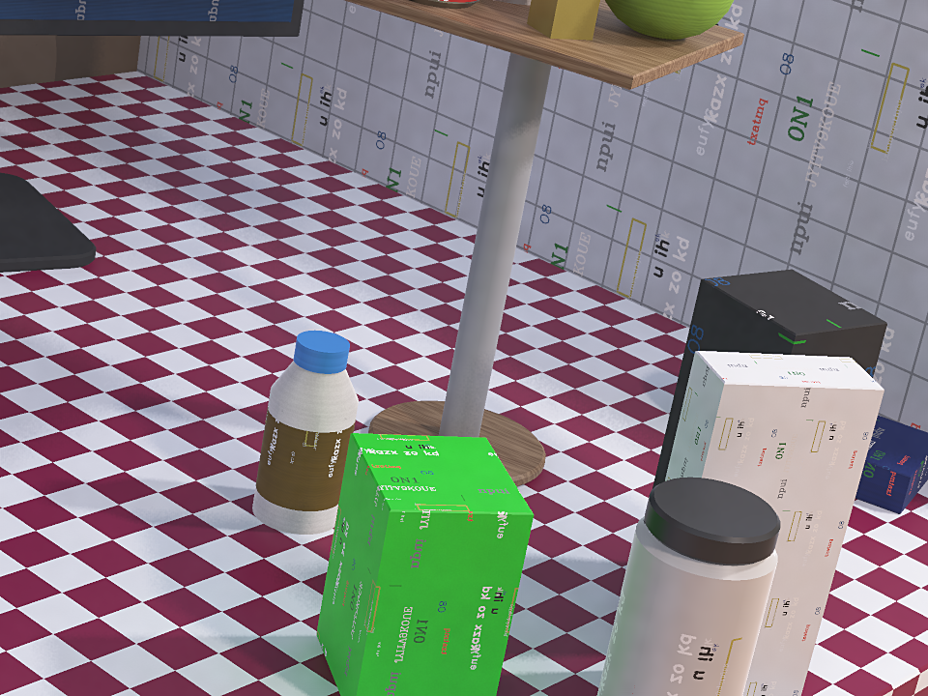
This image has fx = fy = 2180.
The jar near (692, 592) — depth (feet)? Round it.
Answer: 3
Please report the distance between the lens and the box near (422, 567). Give it in feet. Round it.
Answer: 3
camera distance: point (783, 202) less than the bottle near (306, 438)?
Answer: no
checking depth order, point (5, 220) or point (833, 528) nearer the camera?
Answer: point (833, 528)
What is the Euclidean distance between the jar near (692, 592) and the bottle near (306, 438) (feet)? Round it.
Answer: 1
Please tell me the depth of point (362, 349) as seen from the camera. Give it in feet. Round it.
Answer: 5
